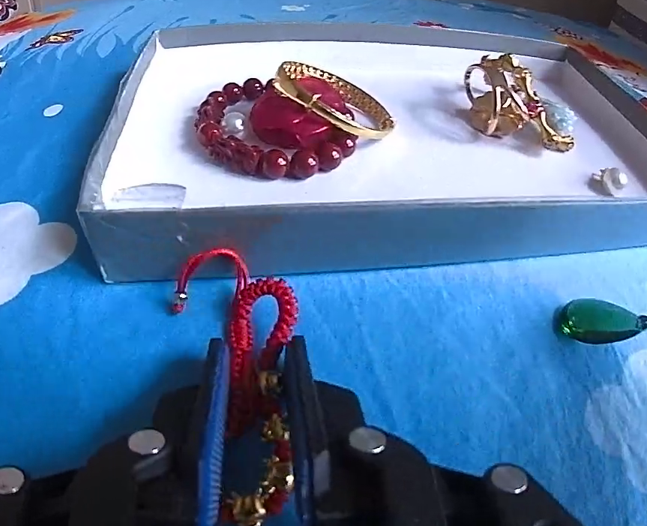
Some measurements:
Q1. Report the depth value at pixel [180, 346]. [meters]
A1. 0.135 meters

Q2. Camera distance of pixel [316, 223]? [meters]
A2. 0.138 meters

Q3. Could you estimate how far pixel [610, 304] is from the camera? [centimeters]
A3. 15.2 centimeters

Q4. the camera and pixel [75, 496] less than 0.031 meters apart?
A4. no

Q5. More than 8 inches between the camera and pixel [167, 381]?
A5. no

